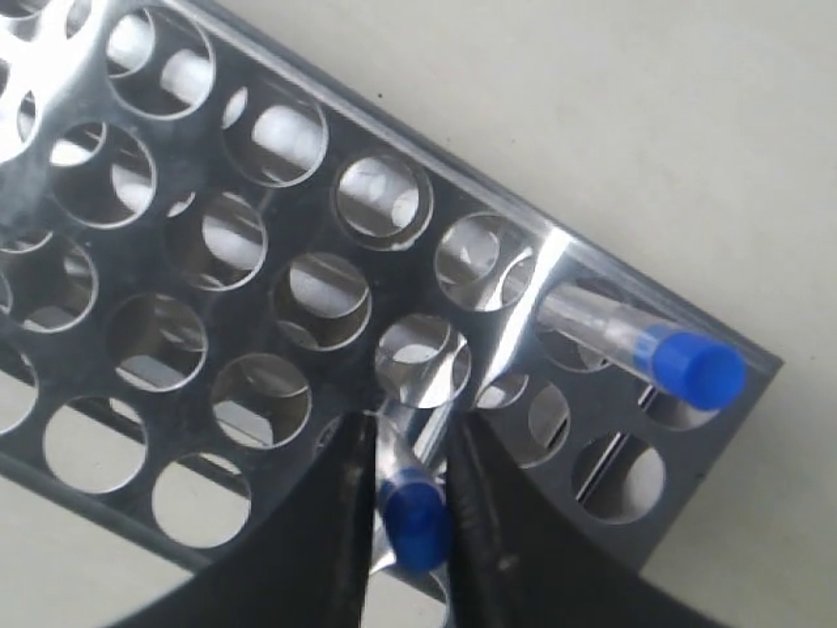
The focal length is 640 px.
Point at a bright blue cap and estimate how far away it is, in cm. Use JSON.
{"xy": [699, 369], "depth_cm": 10.6}
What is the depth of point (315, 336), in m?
0.144
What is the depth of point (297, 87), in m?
0.132
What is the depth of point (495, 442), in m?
0.103
